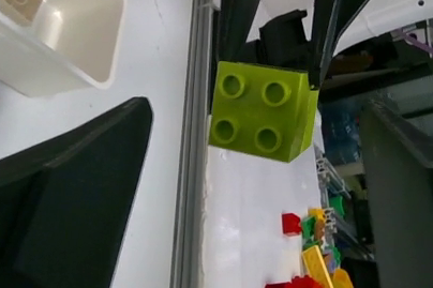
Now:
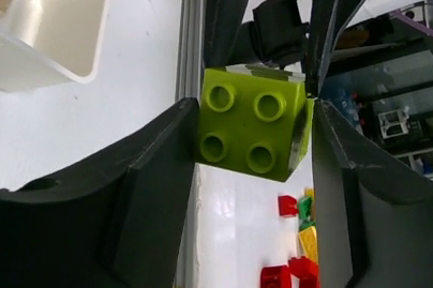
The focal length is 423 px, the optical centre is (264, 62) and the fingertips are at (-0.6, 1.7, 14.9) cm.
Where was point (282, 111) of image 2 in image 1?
[287, 98]
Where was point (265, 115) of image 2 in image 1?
[271, 100]
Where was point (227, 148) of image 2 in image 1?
[237, 131]
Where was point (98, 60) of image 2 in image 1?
[115, 67]
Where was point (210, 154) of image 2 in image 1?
[222, 137]
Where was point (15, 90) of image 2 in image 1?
[36, 95]
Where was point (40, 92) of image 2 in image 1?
[58, 98]
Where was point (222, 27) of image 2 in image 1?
[234, 26]
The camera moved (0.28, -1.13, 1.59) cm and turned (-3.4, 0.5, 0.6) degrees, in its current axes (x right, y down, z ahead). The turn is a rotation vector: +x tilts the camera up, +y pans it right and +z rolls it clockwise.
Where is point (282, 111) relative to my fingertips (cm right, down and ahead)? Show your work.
Match in image 1: (287, 98)
Lens distortion: small
Corrected for the turn = (287, 98) rotated by (3.4, -0.5, -0.6) degrees = (283, 73)
Parallax in y = 73 − 111 = -38 px
Pixels from centre = 73 − 62 = 11 px
Depth = (focal length × move down − pixels from centre × move ahead) ÷ parallax = (423 × (-1.13) − 11 × 1.59) ÷ (-38) = (-477.99 − 17.49) ÷ (-38) = -495.48 ÷ (-38) = 13.0 cm
Right of the camera = (x − centre x) × depth ÷ focal length = (282 − 264) × 13.0 ÷ 423 = 0.6 cm
Down from the camera = (y − centre y) × depth ÷ focal length = (111 − 62) × 13.0 ÷ 423 = 1.5 cm
Offset = (right, down, depth) − fingertips = (0.6, 1.5, 13.0) − (-0.6, 1.7, 14.9) = (1.2, -0.2, -1.9) cm
Between the fingers? maybe
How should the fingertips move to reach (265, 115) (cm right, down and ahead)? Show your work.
Match in image 1: (271, 100)
Lens distortion: small
Corrected for the turn = (271, 100) rotated by (3.4, -0.5, -0.6) degrees = (268, 75)
Parallax in y = 75 − 115 = -40 px
Pixels from centre = 75 − 62 = 13 px
Depth = (focal length × move down − pixels from centre × move ahead) ÷ parallax = (423 × (-1.13) − 13 × 1.59) ÷ (-40) = (-477.99 − 20.67) ÷ (-40) = -498.66 ÷ (-40) = 12.5 cm
Right of the camera = (x − centre x) × depth ÷ focal length = (265 − 264) × 12.5 ÷ 423 = 0.0 cm
Down from the camera = (y − centre y) × depth ÷ focal length = (115 − 62) × 12.5 ÷ 423 = 1.6 cm
Offset = (right, down, depth) − fingertips = (0.0, 1.6, 12.5) − (-0.6, 1.7, 14.9) = (0.6, -0.1, -2.4) cm
Between the fingers? no
